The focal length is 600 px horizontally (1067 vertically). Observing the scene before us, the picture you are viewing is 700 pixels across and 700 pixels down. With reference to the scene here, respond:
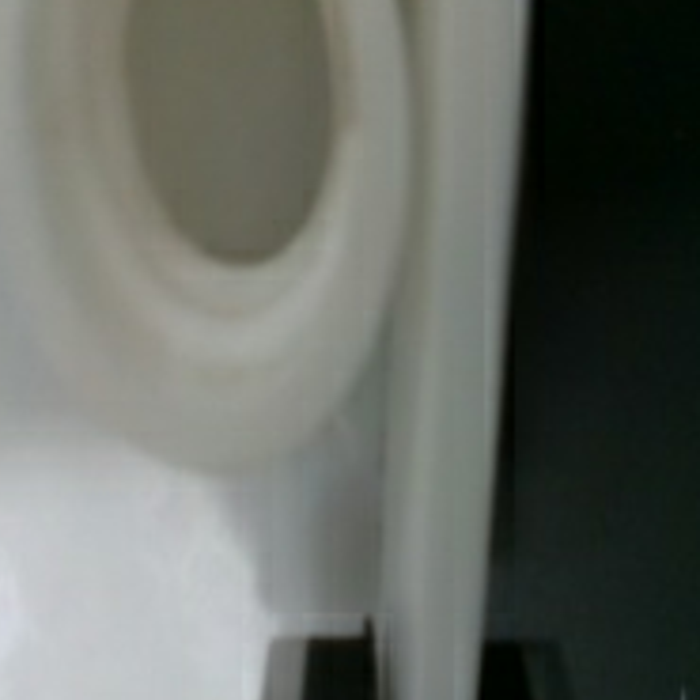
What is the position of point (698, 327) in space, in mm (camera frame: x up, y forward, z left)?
(2, 92, -54)

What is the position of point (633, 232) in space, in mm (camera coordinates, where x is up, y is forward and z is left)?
(10, 88, -42)

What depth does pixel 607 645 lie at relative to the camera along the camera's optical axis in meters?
0.102

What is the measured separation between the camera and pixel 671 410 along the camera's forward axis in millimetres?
94

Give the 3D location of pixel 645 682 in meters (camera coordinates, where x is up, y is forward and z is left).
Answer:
(-0.033, 0.104, -0.052)

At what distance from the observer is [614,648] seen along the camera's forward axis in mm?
102

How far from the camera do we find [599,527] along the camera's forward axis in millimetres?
98

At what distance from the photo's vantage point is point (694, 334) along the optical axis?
0.092 metres

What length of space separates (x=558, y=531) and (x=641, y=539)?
15mm

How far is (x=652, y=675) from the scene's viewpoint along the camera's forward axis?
0.342ft

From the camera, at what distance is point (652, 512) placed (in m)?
0.098

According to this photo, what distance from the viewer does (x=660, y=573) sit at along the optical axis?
10.0 centimetres

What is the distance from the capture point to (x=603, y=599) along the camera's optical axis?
100 mm
